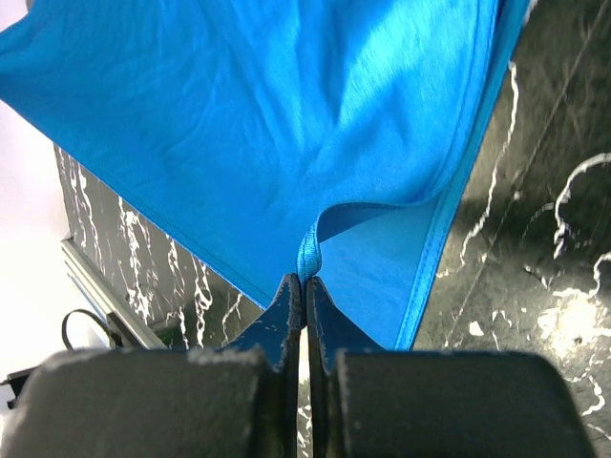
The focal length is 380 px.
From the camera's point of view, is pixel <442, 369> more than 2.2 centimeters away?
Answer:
Yes.
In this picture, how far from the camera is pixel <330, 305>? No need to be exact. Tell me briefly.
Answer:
Roughly 11 centimeters from the viewpoint.
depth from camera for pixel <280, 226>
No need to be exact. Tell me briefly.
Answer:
23 centimeters.
